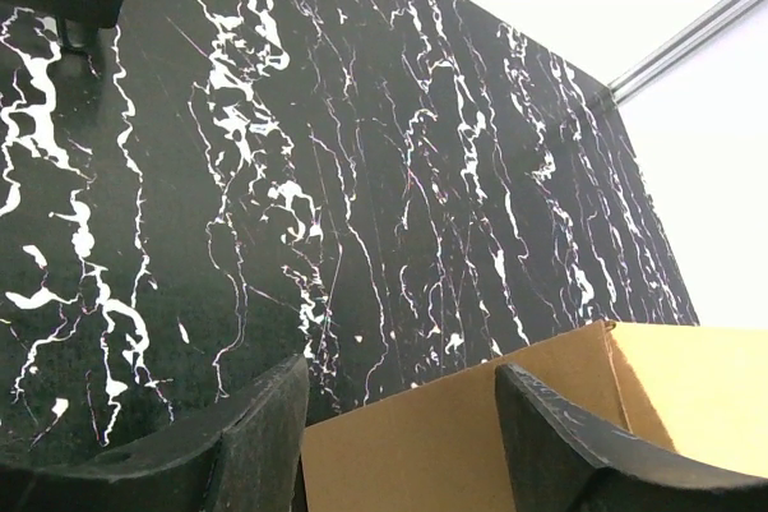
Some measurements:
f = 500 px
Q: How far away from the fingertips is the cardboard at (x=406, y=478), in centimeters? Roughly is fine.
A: 6 cm.
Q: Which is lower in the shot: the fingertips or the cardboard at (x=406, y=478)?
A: The cardboard at (x=406, y=478).
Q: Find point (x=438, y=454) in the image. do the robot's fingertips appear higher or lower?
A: Higher.
